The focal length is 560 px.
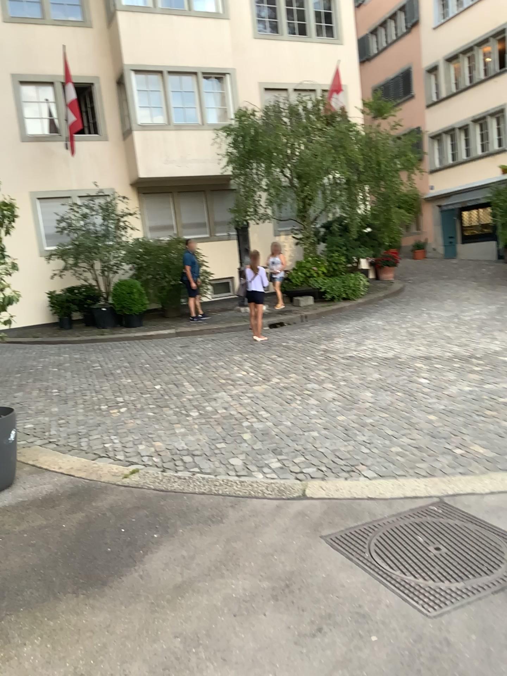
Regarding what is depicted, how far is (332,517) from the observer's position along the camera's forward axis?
10.6ft

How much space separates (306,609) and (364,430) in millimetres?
2550

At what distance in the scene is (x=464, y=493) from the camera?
3461 millimetres

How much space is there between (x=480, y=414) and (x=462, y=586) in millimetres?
2645

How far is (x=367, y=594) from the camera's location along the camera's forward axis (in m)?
2.43

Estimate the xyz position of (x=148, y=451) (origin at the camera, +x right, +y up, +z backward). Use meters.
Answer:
(-0.87, -0.95, -4.60)

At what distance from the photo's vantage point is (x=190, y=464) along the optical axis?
428 centimetres

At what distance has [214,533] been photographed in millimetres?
3123

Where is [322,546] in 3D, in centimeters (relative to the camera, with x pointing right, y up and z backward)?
(35, -108, -289)

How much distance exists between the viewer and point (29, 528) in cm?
334

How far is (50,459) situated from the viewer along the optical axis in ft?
14.9

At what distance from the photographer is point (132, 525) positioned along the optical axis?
3.30 metres

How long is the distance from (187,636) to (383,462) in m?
2.22

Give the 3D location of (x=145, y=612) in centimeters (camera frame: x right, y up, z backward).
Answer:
(-47, -118, -240)

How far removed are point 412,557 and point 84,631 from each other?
5.00ft

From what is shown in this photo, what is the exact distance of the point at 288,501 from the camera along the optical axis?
3512mm
